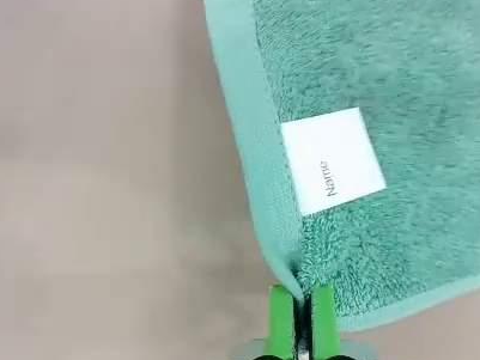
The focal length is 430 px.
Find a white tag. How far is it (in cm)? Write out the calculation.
Pixel: (333, 160)
Endpoints: (323, 114), (343, 202)
Size in the image = sqrt((343 - 323)**2 + (202 - 114)**2) = 90 px
True size ~ 3.8 cm
Distance = focal length * true size / size in the image = 430 * 3.8 / 90 = 18.2 cm
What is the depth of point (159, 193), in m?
0.183
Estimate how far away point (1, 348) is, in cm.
21.1
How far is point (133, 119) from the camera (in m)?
0.170
